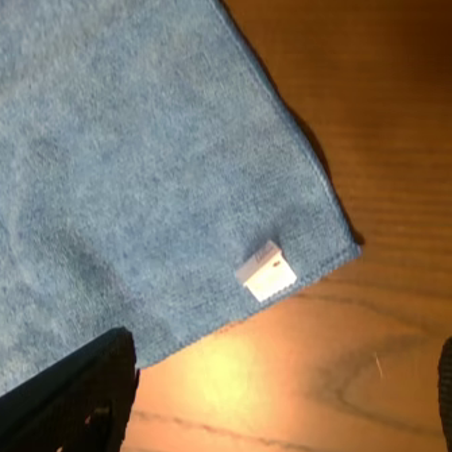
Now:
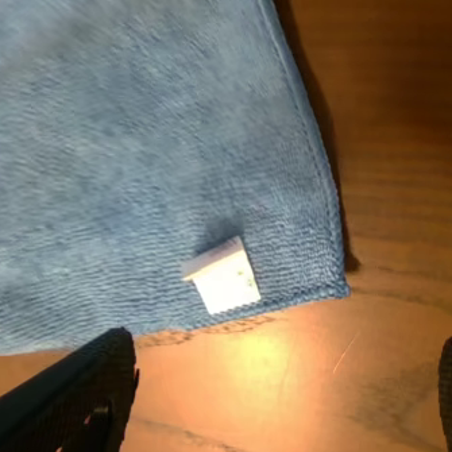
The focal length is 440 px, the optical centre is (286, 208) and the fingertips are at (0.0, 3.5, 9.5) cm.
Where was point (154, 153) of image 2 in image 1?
[188, 188]
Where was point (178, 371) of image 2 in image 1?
[171, 369]
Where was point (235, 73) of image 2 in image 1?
[238, 116]
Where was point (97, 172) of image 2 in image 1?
[151, 210]
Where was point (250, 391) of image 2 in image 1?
[226, 380]
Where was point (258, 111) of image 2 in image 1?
[263, 138]
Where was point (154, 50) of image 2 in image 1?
[177, 114]
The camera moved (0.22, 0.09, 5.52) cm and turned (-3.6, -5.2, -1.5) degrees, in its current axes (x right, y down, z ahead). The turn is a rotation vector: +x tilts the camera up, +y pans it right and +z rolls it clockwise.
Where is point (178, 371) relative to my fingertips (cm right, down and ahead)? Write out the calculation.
In image 1: (171, 369)
Lens distortion: small
Corrected for the turn = (171, 369) rotated by (3.6, 5.2, 1.5) degrees = (211, 333)
Disparity in y = 333 - 371 = -38 px
Pixels from centre = 333 - 208 = 125 px
Depth = (focal length · move down - pixels from centre · move ahead) / disparity = (440 · 0.09 - 125 · 5.52) / (-38) = (39.6 - 690) / (-38) = -650.4 / (-38) = 17.1 cm
Right of the camera = (x - centre x) · depth / focal length = (178 - 286) · 17.1 / 440 = -4.2 cm
Down from the camera = (y - centre y) · depth / focal length = (371 - 208) · 17.1 / 440 = 6.3 cm
From the fingertips = (right, down, depth) - fingertips = (-4.2, 6.3, 17.1) - (0.0, 3.5, 9.5) = (-4.2, 2.8, 7.6) cm
Between the fingers? no
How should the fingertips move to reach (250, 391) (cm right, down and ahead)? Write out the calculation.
In image 1: (226, 380)
Lens distortion: small
Corrected for the turn = (226, 380) rotated by (3.6, 5.2, 1.5) degrees = (263, 346)
Disparity in y = 346 - 391 = -45 px
Pixels from centre = 346 - 208 = 138 px
Depth = (focal length · move down - pixels from centre · move ahead) / disparity = (440 · 0.09 - 138 · 5.52) / (-45) = (39.6 - 761.76) / (-45) = -722.16 / (-45) = 16.0 cm
Right of the camera = (x - centre x) · depth / focal length = (250 - 286) · 16.0 / 440 = -1.3 cm
Down from the camera = (y - centre y) · depth / focal length = (391 - 208) · 16.0 / 440 = 6.7 cm
From the fingertips = (right, down, depth) - fingertips = (-1.3, 6.7, 16.0) - (0.0, 3.5, 9.5) = (-1.3, 3.2, 6.5) cm
Between the fingers? no
